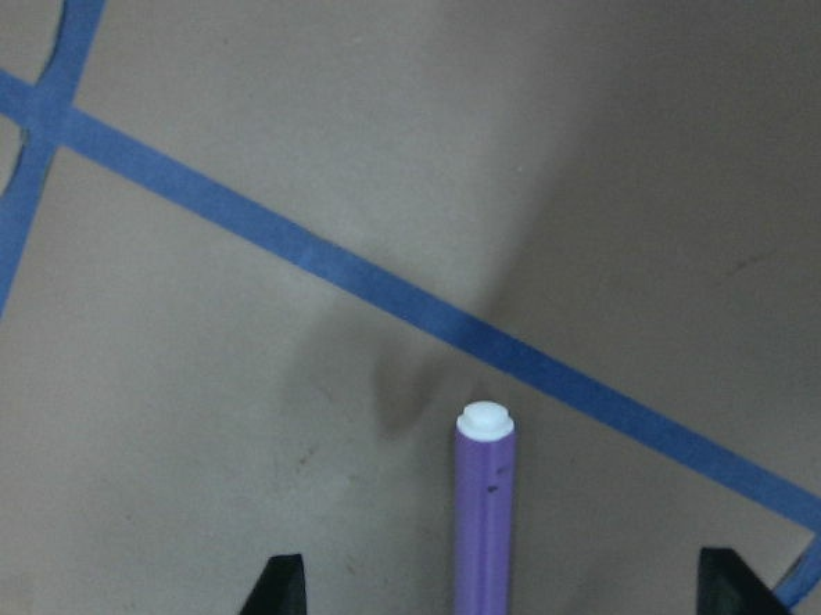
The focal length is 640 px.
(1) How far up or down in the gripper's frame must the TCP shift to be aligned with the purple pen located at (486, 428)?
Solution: 0.032 meters up
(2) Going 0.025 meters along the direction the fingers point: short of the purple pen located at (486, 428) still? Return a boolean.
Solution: False
